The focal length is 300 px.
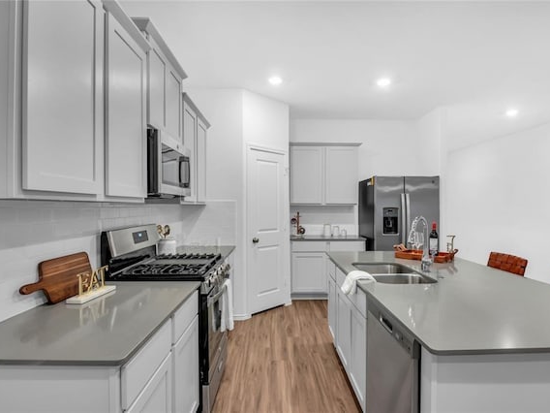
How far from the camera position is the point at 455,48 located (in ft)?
8.59

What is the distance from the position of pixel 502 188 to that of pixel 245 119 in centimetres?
514

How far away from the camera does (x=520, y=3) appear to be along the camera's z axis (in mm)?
2015

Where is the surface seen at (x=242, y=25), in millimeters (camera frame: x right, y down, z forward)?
(-253, -1417, 2360)

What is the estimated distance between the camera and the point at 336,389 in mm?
2212

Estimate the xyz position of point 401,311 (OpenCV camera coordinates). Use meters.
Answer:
(0.56, 0.46, 1.31)

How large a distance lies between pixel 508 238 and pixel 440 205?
2.56 m

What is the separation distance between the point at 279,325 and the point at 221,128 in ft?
7.91

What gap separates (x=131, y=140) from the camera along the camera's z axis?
1581mm

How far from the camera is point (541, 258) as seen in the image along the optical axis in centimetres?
469

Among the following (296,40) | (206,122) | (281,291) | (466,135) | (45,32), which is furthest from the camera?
(466,135)

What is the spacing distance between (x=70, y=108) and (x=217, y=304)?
148 cm

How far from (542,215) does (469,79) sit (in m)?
3.01

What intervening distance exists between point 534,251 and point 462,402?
207 inches

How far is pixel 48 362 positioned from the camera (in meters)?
0.93

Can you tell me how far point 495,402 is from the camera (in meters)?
1.04

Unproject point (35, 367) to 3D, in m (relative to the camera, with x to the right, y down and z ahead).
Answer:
(-0.74, 0.50, 0.94)

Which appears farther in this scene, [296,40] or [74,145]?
[296,40]

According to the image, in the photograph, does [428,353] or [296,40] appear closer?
[428,353]

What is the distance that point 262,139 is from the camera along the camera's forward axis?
12.5 feet

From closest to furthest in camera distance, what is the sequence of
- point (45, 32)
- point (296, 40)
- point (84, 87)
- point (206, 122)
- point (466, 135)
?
point (45, 32)
point (84, 87)
point (296, 40)
point (206, 122)
point (466, 135)

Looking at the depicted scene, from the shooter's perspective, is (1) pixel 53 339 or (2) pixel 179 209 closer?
(1) pixel 53 339

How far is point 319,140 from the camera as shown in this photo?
487cm
